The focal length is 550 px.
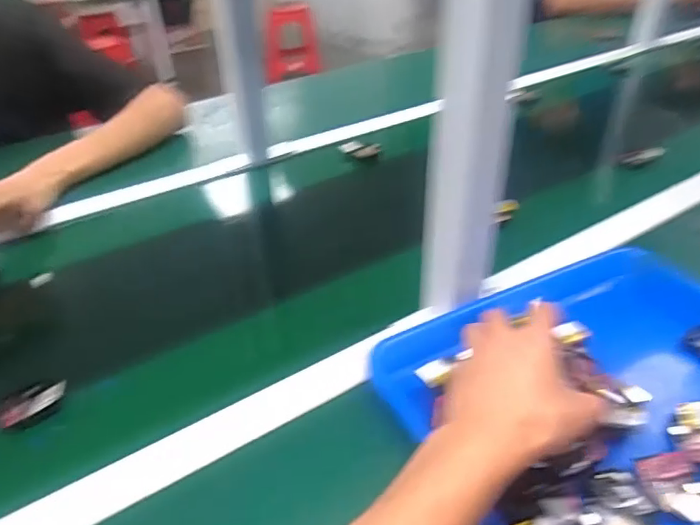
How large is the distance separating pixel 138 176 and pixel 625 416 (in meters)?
0.771

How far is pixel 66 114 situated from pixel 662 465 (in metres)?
1.077

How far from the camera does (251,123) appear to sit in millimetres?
778

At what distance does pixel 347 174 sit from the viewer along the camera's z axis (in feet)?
2.785

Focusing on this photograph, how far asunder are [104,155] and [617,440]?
2.378 feet

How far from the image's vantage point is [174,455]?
424 millimetres

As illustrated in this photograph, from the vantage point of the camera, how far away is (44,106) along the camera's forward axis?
3.247 ft

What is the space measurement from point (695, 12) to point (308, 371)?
5.359 ft

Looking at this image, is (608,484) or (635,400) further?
(635,400)

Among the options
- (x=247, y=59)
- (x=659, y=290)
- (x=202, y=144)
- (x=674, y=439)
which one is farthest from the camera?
(x=202, y=144)

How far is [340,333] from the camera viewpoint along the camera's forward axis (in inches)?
23.86

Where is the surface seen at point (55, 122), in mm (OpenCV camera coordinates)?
(-550, -263, 1019)

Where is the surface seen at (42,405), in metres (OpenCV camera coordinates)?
(-0.249, 0.116, 0.442)

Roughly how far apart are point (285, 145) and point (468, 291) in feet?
1.443

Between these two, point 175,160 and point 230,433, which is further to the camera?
point 175,160

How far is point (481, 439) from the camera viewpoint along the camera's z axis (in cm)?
28.2

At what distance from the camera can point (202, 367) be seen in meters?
0.532

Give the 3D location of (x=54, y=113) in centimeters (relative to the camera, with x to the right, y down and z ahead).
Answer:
(-54.8, -27.5, 100.9)

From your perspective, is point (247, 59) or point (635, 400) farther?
point (247, 59)

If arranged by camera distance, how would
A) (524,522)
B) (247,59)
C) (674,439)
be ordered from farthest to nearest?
(247,59) > (674,439) > (524,522)

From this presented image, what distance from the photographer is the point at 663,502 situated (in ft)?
1.187

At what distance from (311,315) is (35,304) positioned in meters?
0.684

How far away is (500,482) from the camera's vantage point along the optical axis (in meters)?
0.266
